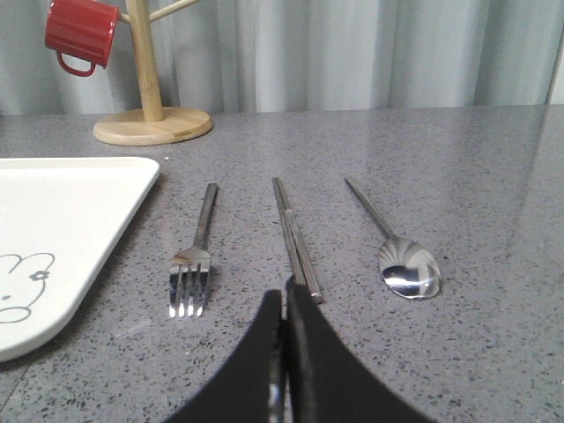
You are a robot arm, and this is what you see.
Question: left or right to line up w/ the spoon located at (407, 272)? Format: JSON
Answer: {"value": "right"}

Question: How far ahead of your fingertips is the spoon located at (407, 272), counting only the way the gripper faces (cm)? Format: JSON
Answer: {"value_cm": 13.5}

